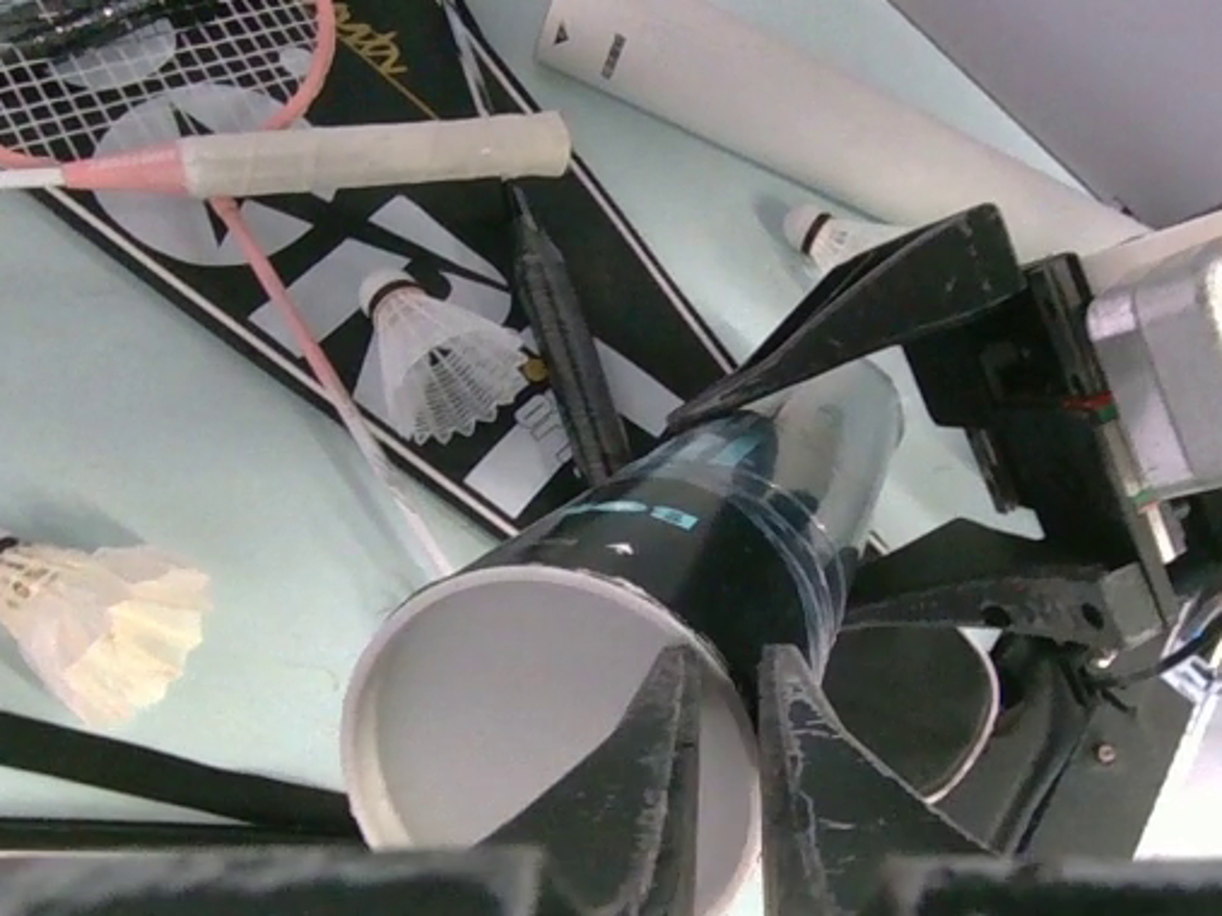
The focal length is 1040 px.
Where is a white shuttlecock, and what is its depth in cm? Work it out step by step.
Position in the image: (95, 608)
Edge pixels: (59, 697), (78, 551)
Apparent size = √((78 − 59)² + (697 − 551)²) = 147 px
Real size ≈ 5.1 cm
Depth = focal length × real size / apparent size = 1040 × 5.1 / 147 = 36.1 cm
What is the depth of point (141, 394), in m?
0.432
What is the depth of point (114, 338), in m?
0.436
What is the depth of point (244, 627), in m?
0.417
